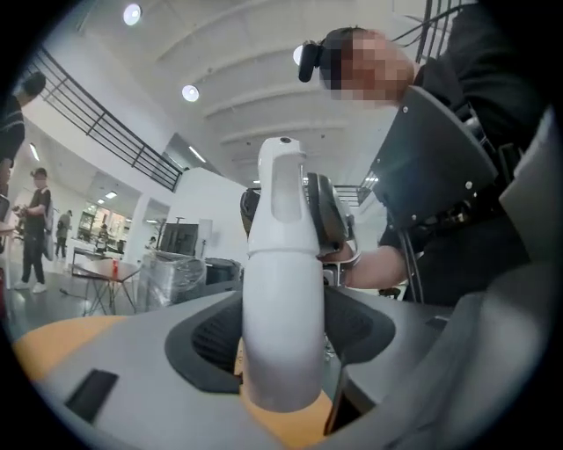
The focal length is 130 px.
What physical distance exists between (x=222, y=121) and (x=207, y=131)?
105.7 cm

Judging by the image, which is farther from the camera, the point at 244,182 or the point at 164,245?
the point at 244,182

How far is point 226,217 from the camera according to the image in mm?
3862

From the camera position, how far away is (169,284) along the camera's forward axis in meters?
1.204

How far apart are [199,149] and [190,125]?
4.601ft

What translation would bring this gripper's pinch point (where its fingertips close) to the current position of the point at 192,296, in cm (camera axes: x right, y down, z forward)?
(-117.0, 94.0, 130.1)

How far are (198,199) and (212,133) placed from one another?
4983mm

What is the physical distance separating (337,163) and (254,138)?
549.9cm

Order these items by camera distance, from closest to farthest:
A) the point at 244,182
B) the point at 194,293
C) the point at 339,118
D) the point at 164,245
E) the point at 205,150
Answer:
1. the point at 194,293
2. the point at 164,245
3. the point at 339,118
4. the point at 205,150
5. the point at 244,182

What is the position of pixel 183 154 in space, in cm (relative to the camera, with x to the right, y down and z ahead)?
(-619.5, -428.5, 678.1)

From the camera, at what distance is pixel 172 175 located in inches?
193.77

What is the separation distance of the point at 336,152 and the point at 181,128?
8.556 meters

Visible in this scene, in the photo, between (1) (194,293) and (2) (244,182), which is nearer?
(1) (194,293)

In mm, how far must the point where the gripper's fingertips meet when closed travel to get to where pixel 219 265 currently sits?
2580

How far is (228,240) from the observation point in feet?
11.866

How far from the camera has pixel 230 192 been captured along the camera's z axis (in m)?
4.114

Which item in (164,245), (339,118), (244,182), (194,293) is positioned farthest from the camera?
(244,182)

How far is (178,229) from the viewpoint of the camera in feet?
11.239

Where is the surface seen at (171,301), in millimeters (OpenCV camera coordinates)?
(-1277, 950, 1150)

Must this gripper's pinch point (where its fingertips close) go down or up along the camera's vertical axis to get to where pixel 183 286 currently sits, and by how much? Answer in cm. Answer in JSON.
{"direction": "down", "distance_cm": 75.9}

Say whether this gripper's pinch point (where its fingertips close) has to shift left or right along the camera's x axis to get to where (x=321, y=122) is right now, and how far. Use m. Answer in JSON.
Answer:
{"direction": "right", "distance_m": 2.066}

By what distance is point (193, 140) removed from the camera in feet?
18.326

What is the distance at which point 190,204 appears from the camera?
4340mm

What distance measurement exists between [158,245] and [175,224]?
0.963m

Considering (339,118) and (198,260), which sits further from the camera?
(339,118)

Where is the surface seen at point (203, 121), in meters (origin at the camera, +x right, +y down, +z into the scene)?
(-4.189, -5.432, 5.580)

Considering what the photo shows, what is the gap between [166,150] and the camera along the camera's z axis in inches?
241.17
